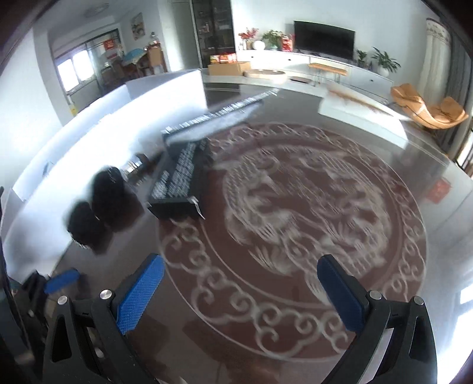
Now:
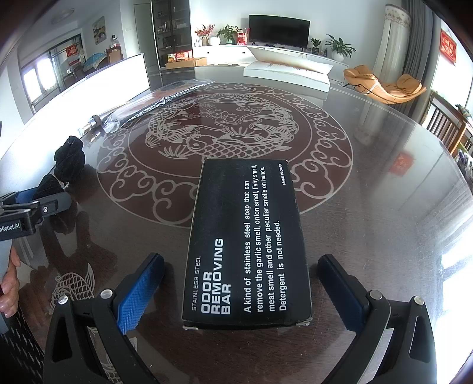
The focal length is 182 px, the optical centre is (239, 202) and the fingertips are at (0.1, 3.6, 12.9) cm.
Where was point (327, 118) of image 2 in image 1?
[411, 203]
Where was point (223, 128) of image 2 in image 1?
[321, 223]
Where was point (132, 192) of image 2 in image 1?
[225, 311]
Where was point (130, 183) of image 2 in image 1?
[220, 299]
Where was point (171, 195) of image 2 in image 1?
[276, 326]
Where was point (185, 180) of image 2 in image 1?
[290, 307]
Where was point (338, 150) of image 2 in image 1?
[418, 256]
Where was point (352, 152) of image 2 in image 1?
[427, 256]
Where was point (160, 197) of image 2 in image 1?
[262, 324]
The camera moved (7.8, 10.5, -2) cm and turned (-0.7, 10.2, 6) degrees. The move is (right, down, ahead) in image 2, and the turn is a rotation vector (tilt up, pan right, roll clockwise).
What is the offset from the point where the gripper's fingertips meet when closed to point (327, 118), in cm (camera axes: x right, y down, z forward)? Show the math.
In image 1: (411, 203)
Lens distortion: too large to triangulate
Estimated depth ≈ 24.0 cm
Right of the camera ≈ 13.7 cm
Down from the camera ≈ -13.1 cm
From the fingertips = (right, down, depth) - fingertips = (13.7, -13.1, 24.0) - (0.1, 3.6, 12.9) = (13.6, -16.7, 11.1) cm
If I closed now, would that point be between the fingertips? no
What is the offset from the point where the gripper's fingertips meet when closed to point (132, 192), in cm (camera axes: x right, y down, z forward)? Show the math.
In image 1: (225, 311)
Lens distortion: too large to triangulate
Estimated depth ≈ 15.3 cm
Right of the camera ≈ -10.2 cm
Down from the camera ≈ -1.0 cm
From the fingertips = (right, down, depth) - fingertips = (-10.2, -1.0, 15.3) - (0.1, 3.6, 12.9) = (-10.3, -4.6, 2.4) cm
If I closed now, would that point be between the fingertips? no
